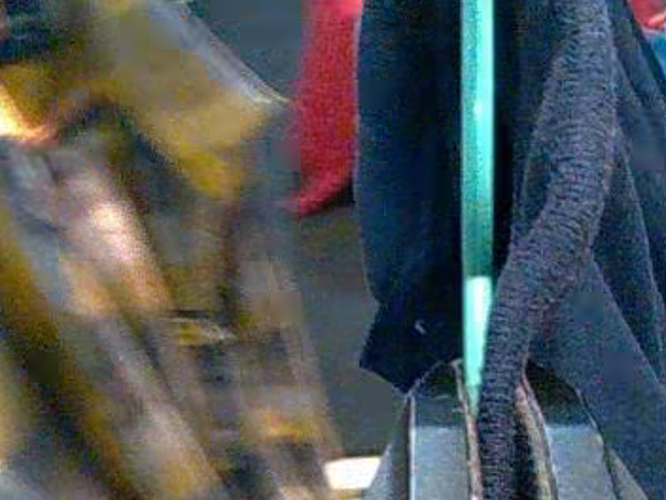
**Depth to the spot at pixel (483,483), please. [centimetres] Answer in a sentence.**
From where the picture was taken, the spot at pixel (483,483) is about 8.0cm away.

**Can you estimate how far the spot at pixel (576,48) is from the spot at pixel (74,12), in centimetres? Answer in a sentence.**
The estimated distance from the spot at pixel (576,48) to the spot at pixel (74,12) is 34.0cm.

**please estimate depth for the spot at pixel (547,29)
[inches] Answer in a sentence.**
The spot at pixel (547,29) sits 4.1in from the camera.

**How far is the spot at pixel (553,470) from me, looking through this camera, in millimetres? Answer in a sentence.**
From the lens, the spot at pixel (553,470) is about 75mm away.

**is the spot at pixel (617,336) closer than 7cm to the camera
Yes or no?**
no

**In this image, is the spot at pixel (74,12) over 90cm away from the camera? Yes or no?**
no

